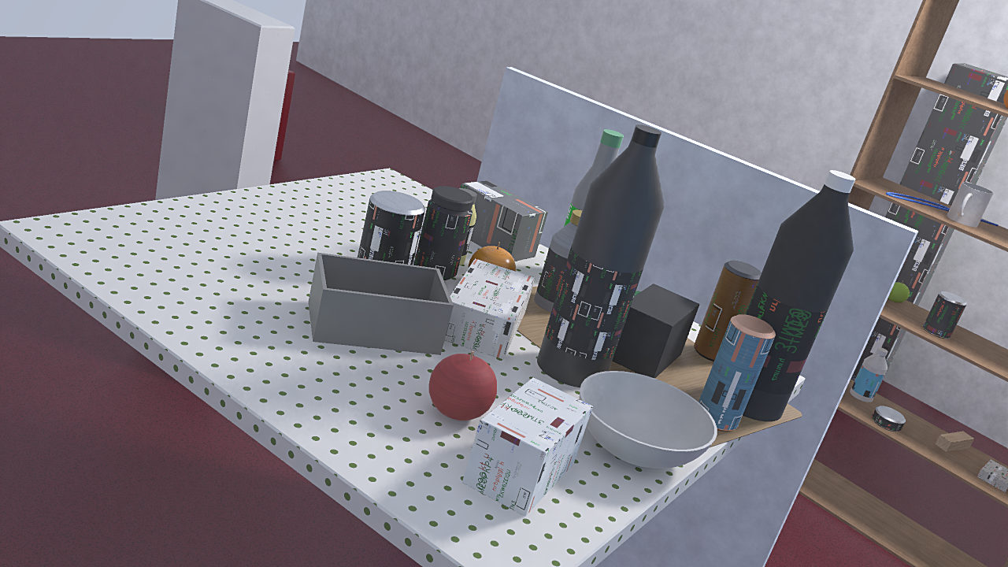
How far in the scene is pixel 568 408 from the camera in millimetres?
937

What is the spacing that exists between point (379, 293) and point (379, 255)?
0.077 metres

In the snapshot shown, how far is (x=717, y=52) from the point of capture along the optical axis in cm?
410.4

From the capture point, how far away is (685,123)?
4.254m

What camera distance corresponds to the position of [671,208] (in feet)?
5.676

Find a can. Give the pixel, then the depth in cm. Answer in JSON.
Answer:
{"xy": [726, 305], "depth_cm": 126.4}

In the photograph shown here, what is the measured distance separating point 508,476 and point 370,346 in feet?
0.947

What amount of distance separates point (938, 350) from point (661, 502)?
3.049 m

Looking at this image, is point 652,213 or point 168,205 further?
point 168,205

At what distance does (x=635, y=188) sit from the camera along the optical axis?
1.044m

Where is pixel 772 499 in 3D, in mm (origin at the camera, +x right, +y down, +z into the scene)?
(486, 392, 1724)

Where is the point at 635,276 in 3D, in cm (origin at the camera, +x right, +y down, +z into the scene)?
(15.0, -0.8, 109.0)

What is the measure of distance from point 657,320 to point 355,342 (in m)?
0.371

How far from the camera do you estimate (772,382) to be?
1.152 meters

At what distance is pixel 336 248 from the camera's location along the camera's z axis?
4.352ft

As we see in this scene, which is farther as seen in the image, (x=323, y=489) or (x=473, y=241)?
(x=473, y=241)

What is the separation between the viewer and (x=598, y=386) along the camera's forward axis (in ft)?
3.510

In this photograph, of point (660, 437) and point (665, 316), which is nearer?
point (660, 437)
